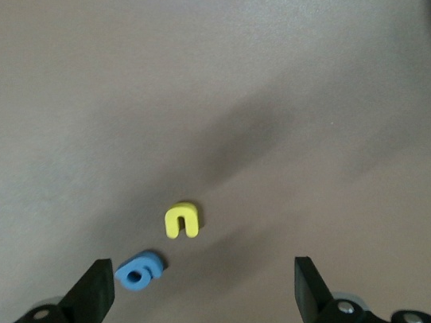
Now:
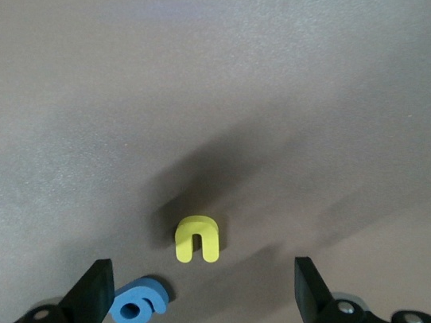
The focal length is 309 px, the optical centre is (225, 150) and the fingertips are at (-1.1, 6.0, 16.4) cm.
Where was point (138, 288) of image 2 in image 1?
[140, 259]
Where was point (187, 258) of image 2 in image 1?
[174, 235]
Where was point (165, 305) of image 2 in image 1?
[160, 272]
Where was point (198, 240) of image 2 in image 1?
[182, 221]
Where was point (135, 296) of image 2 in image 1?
[137, 265]
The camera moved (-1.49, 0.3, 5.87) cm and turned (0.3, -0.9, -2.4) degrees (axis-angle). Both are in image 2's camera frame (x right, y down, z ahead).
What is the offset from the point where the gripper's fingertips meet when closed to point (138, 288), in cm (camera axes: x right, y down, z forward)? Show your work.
Match in image 1: (140, 259)
Lens distortion: small
Without the rotation = (140, 259) rotated by (-0.3, 0.9, 2.4) degrees = (141, 257)
Parallax in y = 257 - 288 = -31 px
Pixels from centre = 257 - 150 = 107 px
Depth = (focal length × move down - pixels from centre × move ahead) / parallax = (309 × 0.3 - 107 × 5.87) / (-31) = (92.7 - 628.09) / (-31) = -535.39 / (-31) = 17.3 cm
Right of the camera = (x - centre x) × depth / focal length = (138 - 225) × 17.3 / 309 = -4.9 cm
Down from the camera = (y - centre y) × depth / focal length = (288 - 150) × 17.3 / 309 = 7.7 cm
Offset = (right, down, depth) - fingertips = (-4.9, 7.7, 17.3) - (-1.1, 6.0, 16.4) = (-3.8, 1.7, 0.9) cm
Between the fingers? no
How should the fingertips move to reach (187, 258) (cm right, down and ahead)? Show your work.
Match in image 1: (174, 235)
Lens distortion: small
Without the rotation = (174, 235) rotated by (-0.3, 0.9, 2.4) degrees = (175, 234)
Parallax in y = 234 - 258 = -24 px
Pixels from centre = 234 - 150 = 84 px
Depth = (focal length × move down - pixels from centre × move ahead) / parallax = (309 × 0.3 - 84 × 5.87) / (-24) = (92.7 - 493.08) / (-24) = -400.38 / (-24) = 16.7 cm
Right of the camera = (x - centre x) × depth / focal length = (187 - 225) × 16.7 / 309 = -2.1 cm
Down from the camera = (y - centre y) × depth / focal length = (258 - 150) × 16.7 / 309 = 5.8 cm
Offset = (right, down, depth) - fingertips = (-2.1, 5.8, 16.7) - (-1.1, 6.0, 16.4) = (-1.0, -0.2, 0.3) cm
Between the fingers? yes
